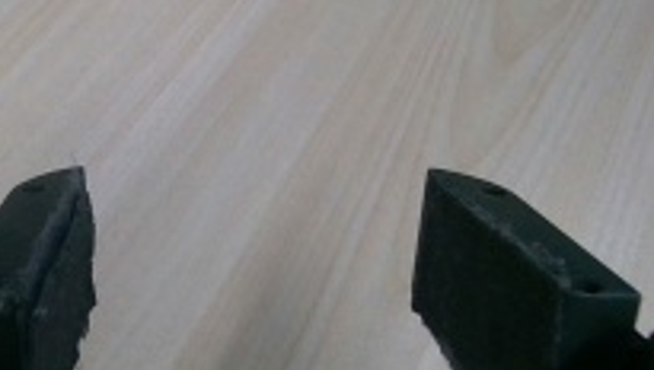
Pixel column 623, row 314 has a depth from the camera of 3.0 inches.
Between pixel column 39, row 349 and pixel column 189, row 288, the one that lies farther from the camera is pixel column 189, row 288.
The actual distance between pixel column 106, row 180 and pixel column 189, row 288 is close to 1.4 inches.
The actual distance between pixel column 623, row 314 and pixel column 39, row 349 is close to 2.4 inches.
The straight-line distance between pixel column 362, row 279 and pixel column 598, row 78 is 4.0 inches.
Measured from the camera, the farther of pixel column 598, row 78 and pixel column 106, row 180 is pixel column 598, row 78.
